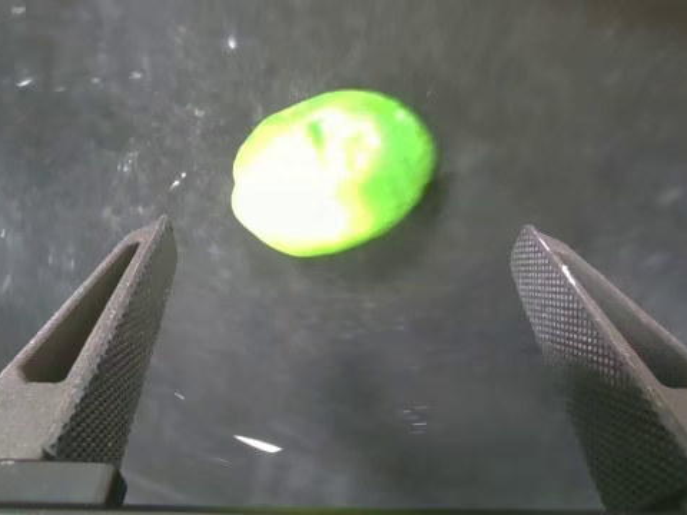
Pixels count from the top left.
How far does the camera sit from the point at (256, 431)?
1. 64 millimeters
2. 249 millimeters
3. 126 millimeters
2.
Which one is farther, camera-wise: the point at (663, 411) or the point at (42, 105)?
1. the point at (663, 411)
2. the point at (42, 105)
2.
The point at (349, 351): less than 100 millimeters from camera?
1. Yes
2. No
2.
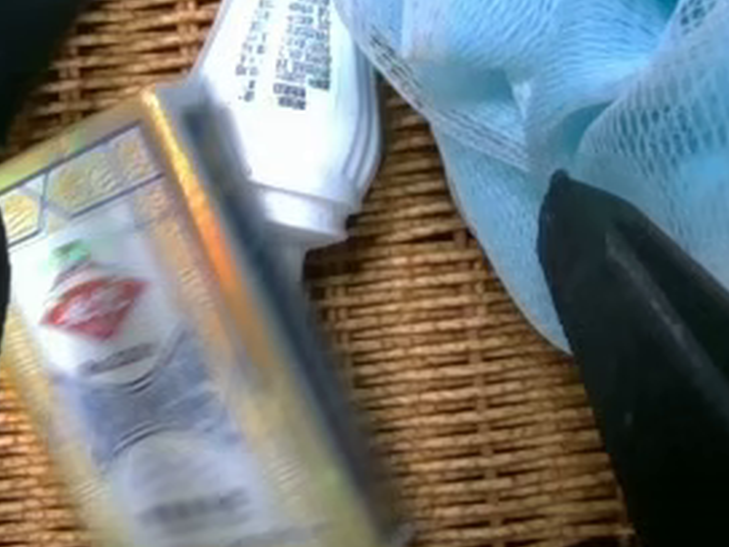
How far does the camera sit from the point at (448, 223)?
1. 205 millimeters
2. 301 millimeters
1.
Which one is farther, camera-wise: the point at (143, 68) or the point at (223, 307)?
1. the point at (223, 307)
2. the point at (143, 68)
2.
The point at (690, 331): less than 240 millimeters from camera?
1. No
2. Yes
2.
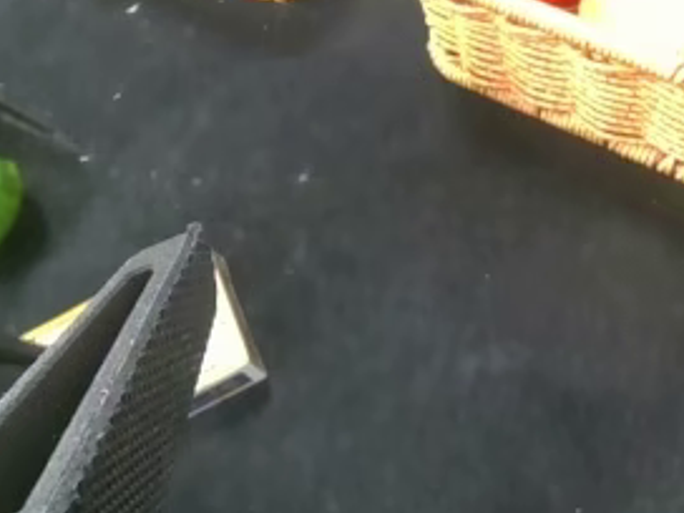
How far does the camera sit from the point at (423, 111)?
1. 366 millimeters
2. 142 millimeters
3. 228 millimeters
1.
Which one is farther, camera-wise: the point at (370, 456) or the point at (147, 433)?
1. the point at (370, 456)
2. the point at (147, 433)
1.
The point at (272, 330): less than 700 millimeters from camera?
1. Yes
2. No
1.
